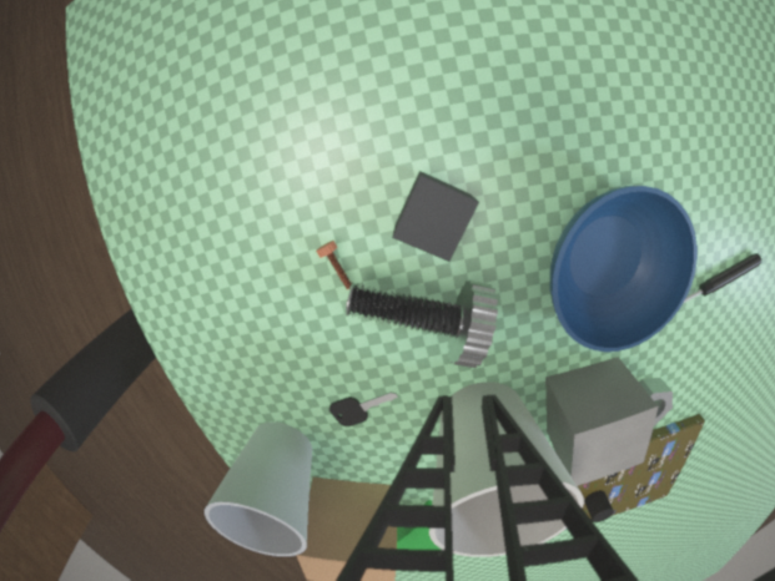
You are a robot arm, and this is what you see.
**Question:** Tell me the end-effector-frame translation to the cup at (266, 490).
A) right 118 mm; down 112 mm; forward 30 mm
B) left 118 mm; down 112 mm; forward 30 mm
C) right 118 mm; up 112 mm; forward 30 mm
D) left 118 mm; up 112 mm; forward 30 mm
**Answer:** B

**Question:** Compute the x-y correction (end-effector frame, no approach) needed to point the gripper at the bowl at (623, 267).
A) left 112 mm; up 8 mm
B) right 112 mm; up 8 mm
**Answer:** B

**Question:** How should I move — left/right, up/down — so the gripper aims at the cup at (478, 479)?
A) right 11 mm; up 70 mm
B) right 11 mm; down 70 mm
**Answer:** B

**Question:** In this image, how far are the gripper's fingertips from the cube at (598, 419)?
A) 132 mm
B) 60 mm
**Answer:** A

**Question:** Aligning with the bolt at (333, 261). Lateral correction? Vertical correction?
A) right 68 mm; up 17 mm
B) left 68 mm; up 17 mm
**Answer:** B

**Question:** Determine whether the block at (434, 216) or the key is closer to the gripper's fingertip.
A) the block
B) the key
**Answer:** A

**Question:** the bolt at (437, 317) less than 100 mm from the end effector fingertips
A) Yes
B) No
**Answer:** A

